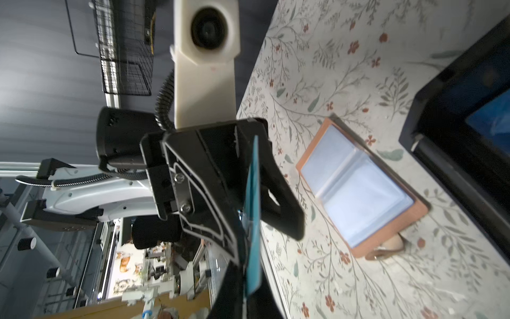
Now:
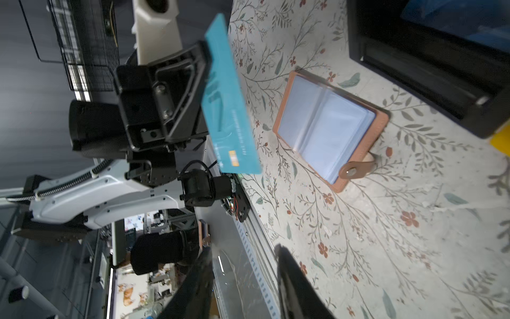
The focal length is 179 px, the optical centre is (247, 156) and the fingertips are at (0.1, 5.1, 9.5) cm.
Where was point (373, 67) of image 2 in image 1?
[420, 160]
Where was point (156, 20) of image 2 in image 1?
[206, 66]
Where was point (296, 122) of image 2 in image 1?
[323, 170]
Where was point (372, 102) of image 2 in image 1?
[411, 186]
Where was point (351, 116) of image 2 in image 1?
[386, 192]
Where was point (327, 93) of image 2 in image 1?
[362, 157]
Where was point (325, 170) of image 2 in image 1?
[346, 230]
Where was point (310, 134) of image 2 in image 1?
[337, 189]
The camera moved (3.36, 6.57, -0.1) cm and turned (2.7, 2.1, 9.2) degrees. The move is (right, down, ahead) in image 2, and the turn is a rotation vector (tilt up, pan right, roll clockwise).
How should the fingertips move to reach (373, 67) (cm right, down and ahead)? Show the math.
Match in image 1: (420, 160)
Lens distortion: small
With the camera's turn undone = (420, 160) rotated by (-2.7, -2.1, -9.2) degrees = (407, 142)
Shift in y = 142 - 67 = 75 px
Pixels from centre = 142 - 156 = -14 px
Depth = (focal length * move down - pixels from centre * move ahead) / shift = (179 * 6.57 - (-14) * (-0.1)) / 75 = (1176.03 - 1.4) / 75 = 1174.63 / 75 = 15.7 cm
Right of the camera: about 11.1 cm
Down from the camera: about -7.3 cm
From the fingertips = (right, down, depth) - fingertips = (11.1, -7.3, 15.7) - (0.1, 5.1, 9.5) = (11.0, -12.4, 6.2) cm
Would closing now pinch that exact spot? no
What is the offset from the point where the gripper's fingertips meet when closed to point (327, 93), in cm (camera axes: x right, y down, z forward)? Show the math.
Match in image 1: (362, 157)
Lens distortion: small, but non-square pixels can throw off triangulation
Depth by eye: about 23.5 cm
Right of the camera: about 10.5 cm
Down from the camera: about -7.7 cm
From the fingertips = (right, down, depth) - fingertips = (10.5, -7.7, 23.5) - (0.1, 5.1, 9.5) = (10.4, -12.8, 14.0) cm
Would closing now pinch that exact spot? no
